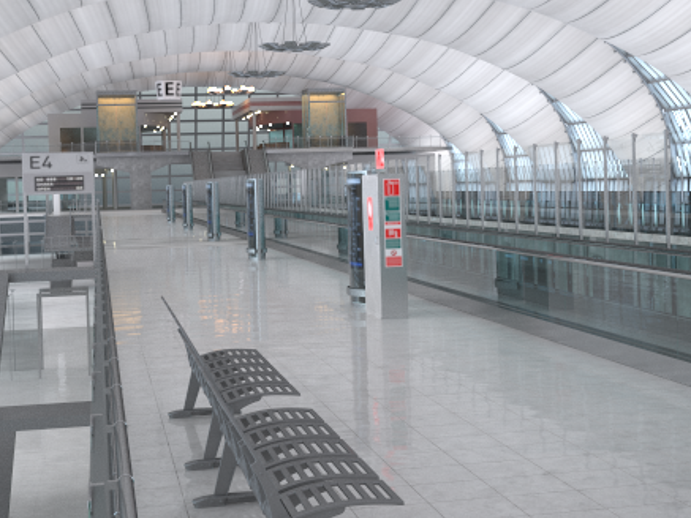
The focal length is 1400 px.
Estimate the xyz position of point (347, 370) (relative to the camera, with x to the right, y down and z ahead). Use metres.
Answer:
(0.02, 1.02, 12.92)

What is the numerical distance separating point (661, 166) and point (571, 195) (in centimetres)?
313

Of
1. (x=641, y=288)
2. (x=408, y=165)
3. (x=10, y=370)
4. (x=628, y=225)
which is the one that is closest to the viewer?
(x=641, y=288)

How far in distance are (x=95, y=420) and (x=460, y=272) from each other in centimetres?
1477

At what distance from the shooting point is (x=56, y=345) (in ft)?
205

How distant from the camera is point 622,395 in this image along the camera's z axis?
10832 millimetres

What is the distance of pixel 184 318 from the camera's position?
1869 cm

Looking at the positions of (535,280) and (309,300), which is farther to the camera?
(309,300)

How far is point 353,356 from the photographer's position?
45.8 feet

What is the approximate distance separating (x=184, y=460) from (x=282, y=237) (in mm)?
28092

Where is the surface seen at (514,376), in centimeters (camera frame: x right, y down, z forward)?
(146, 102, 1210)

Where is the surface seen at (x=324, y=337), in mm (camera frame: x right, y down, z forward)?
(-221, 869, 15772)

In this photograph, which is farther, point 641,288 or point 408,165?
point 408,165

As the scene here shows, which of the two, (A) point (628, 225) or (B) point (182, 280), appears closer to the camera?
(A) point (628, 225)

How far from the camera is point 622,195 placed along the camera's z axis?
16838 mm

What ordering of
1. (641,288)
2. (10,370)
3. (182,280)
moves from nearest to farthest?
(641,288) < (182,280) < (10,370)

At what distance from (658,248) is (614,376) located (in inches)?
140

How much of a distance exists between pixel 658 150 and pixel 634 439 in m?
7.24

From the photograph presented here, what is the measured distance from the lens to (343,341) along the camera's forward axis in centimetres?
1524

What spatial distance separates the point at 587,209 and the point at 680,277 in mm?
6715

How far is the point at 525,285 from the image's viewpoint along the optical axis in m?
15.8

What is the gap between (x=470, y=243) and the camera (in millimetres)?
18005

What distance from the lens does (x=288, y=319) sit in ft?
58.9
